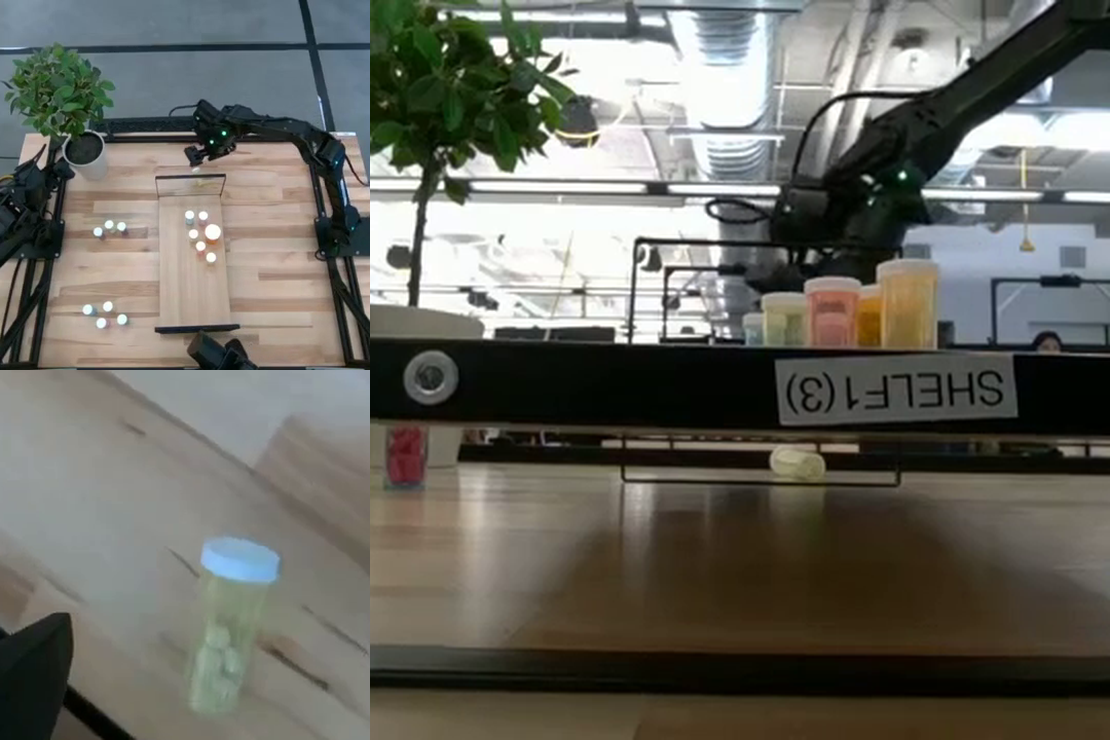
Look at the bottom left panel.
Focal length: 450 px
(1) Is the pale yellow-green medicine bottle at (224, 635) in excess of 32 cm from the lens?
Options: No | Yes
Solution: No
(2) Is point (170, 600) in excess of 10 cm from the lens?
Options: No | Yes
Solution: Yes
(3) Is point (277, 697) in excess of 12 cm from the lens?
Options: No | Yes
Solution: Yes
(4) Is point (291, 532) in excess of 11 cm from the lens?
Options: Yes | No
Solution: Yes
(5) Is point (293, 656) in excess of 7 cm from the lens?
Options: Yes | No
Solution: Yes
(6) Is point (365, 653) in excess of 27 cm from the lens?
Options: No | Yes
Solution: No
